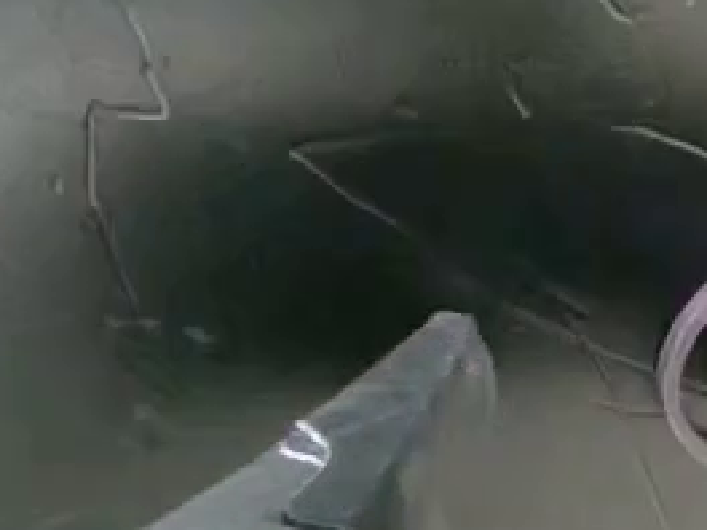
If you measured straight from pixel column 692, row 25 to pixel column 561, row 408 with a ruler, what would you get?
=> Looks like 0.048 metres.
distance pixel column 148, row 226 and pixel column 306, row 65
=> Roughly 0.026 metres.
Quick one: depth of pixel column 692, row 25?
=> It's about 0.089 metres away.
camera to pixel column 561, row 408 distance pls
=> It's roughly 0.105 metres from the lens.
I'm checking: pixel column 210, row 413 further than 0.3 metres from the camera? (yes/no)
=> no
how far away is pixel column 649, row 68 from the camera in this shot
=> Looks like 0.091 metres.
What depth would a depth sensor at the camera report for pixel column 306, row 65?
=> Somewhere near 0.097 metres.
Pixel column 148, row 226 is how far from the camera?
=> The camera is 0.106 metres from pixel column 148, row 226.
